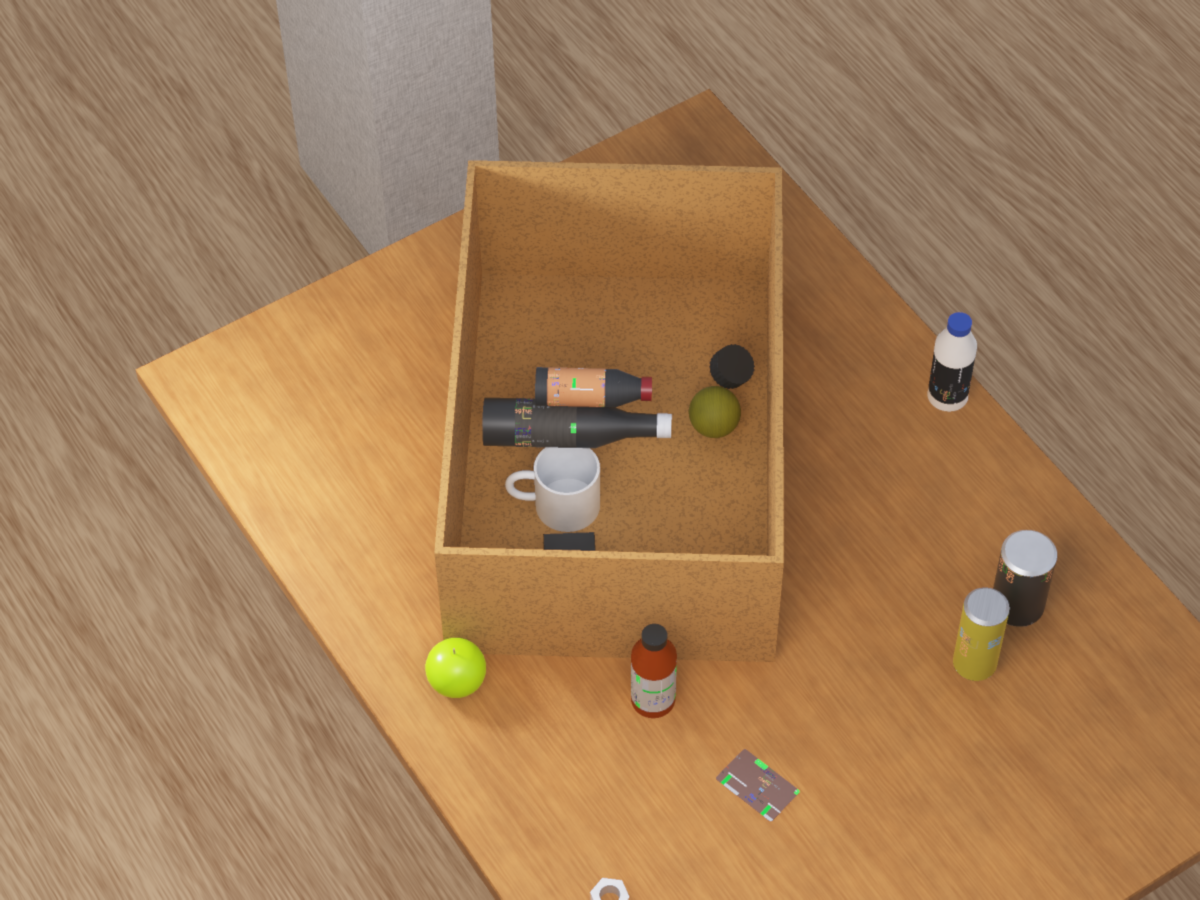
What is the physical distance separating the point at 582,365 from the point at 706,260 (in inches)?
8.74

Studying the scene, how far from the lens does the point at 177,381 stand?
3479mm

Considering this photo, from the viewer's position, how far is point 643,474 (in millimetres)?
3385

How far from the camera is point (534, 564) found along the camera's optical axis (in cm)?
306.9

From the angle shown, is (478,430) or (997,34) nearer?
(478,430)

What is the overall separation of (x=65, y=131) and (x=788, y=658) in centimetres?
219.5

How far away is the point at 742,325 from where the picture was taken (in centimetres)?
352.3

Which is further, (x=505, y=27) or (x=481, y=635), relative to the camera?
(x=505, y=27)

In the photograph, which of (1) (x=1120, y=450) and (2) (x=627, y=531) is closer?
(2) (x=627, y=531)

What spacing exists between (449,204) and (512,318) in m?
1.082

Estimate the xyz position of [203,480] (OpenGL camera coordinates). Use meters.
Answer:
(-0.656, -0.050, -4.414)

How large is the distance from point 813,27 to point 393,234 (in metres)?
0.979

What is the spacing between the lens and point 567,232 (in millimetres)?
3501

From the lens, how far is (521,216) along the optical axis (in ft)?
11.410

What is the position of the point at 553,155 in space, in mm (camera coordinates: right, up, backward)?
(-84, 532, -4825)

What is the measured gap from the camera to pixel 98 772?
4098 mm

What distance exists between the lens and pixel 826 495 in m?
3.368
